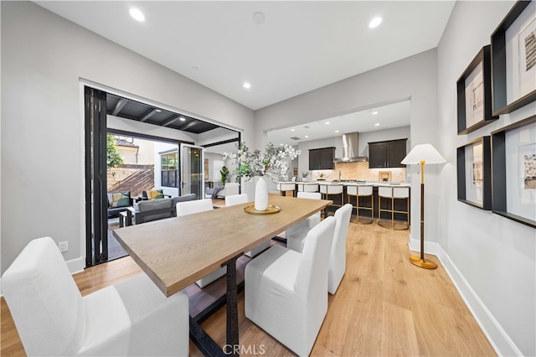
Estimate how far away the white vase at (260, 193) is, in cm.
184.5
